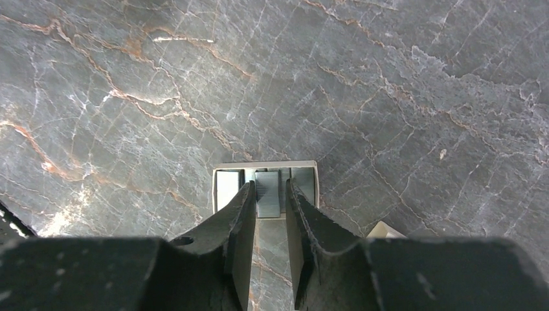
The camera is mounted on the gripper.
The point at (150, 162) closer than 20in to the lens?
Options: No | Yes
Yes
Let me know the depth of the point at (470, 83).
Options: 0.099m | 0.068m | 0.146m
0.146m
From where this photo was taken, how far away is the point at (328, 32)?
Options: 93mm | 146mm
146mm
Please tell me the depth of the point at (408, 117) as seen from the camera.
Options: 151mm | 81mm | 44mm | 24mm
151mm
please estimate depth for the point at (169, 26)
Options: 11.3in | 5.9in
5.9in
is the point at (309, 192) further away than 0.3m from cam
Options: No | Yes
No
